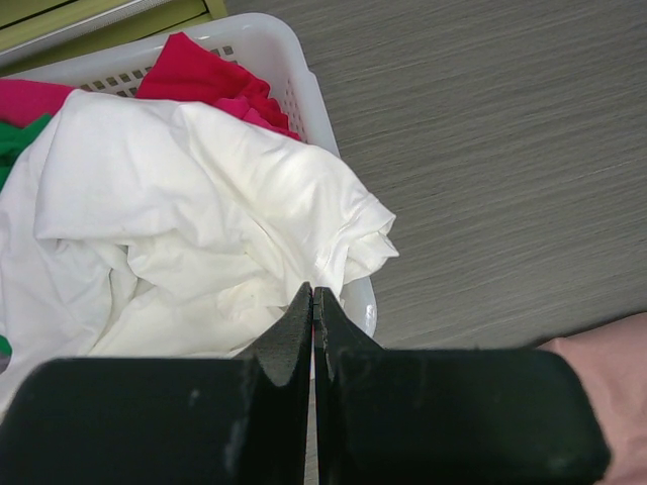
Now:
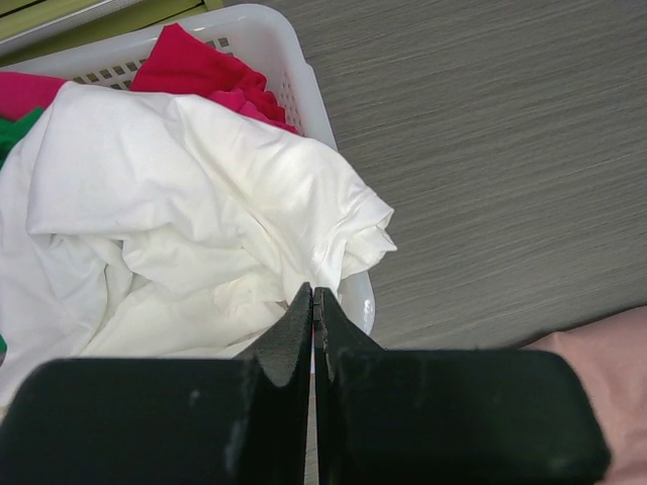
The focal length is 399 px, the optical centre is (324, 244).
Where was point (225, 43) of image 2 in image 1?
[230, 52]
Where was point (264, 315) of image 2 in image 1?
[266, 320]
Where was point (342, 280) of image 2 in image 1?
[344, 285]
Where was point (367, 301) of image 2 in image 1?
[369, 306]
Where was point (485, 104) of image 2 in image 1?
[486, 111]
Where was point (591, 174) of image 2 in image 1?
[592, 180]
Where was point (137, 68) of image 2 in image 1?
[143, 75]
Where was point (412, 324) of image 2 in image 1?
[414, 330]
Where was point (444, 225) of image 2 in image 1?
[445, 231]
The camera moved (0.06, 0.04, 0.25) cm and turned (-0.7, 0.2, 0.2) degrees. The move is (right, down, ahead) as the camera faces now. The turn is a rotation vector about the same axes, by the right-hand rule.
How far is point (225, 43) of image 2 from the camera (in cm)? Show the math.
Match in image 1: (230, 52)
Lens distortion: small
Without the rotation = (230, 52) rotated by (0.7, -0.2, -0.2) degrees = (227, 46)
Parallax in y = 46 - 43 = 3 px, too small to triangulate
Estimated depth ≈ 30.2 cm
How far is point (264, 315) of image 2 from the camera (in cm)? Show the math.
Match in image 1: (266, 320)
Lens distortion: small
Without the rotation = (266, 320) rotated by (0.7, -0.2, -0.2) degrees = (265, 315)
Parallax in x = 265 - 264 = 1 px, too small to triangulate
Estimated depth ≈ 27.8 cm
